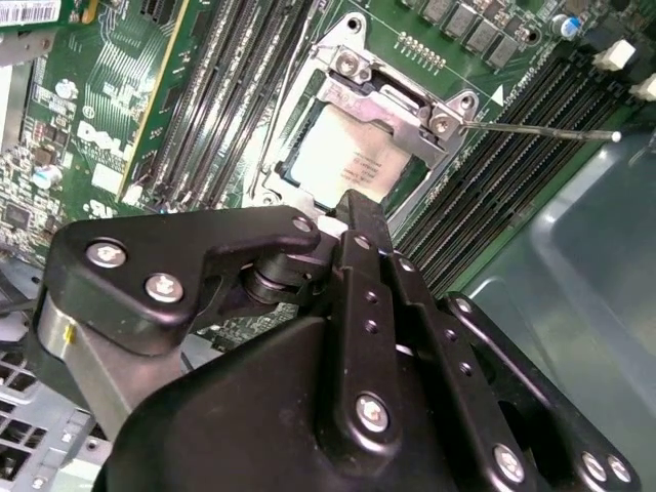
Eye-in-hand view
Question: Work out how much farther the spot at pixel 543,165 lies from the camera than the spot at pixel 588,25 does.
Answer: 2.9 centimeters

Question: Report the depth value at the spot at pixel 525,289.
Answer: 18.4 centimeters

Question: How much distance lies between the spot at pixel 395,134 and the spot at pixel 454,142, point to point?
Answer: 3.1 centimeters

Question: What's the distance from my viewpoint to the spot at pixel 294,164?
Answer: 18.1 centimeters

